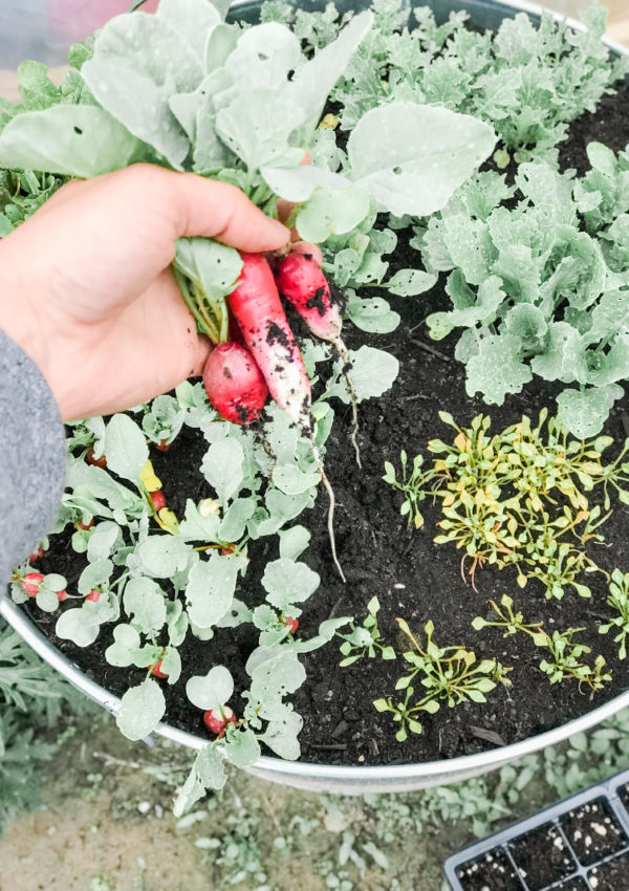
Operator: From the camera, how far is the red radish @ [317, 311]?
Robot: 606 mm.
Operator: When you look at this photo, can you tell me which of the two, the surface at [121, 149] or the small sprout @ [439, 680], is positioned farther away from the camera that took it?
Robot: The small sprout @ [439, 680].
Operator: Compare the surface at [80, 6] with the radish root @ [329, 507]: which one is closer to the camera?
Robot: The radish root @ [329, 507].
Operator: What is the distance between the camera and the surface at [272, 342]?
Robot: 597 mm.
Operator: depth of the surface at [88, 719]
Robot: 818 mm.
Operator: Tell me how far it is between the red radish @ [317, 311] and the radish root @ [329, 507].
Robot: 109 mm.
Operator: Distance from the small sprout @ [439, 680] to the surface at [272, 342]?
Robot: 201 mm.
